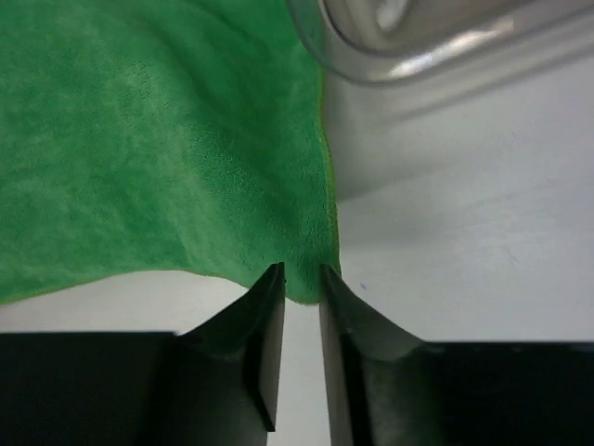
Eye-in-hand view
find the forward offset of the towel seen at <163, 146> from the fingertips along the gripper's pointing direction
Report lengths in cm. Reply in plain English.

The axial distance from the jaws to the towel seen at <163, 146> is 10.7cm.

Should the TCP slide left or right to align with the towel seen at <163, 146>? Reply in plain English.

Relative to my fingers, the towel seen at <163, 146> is on my left.

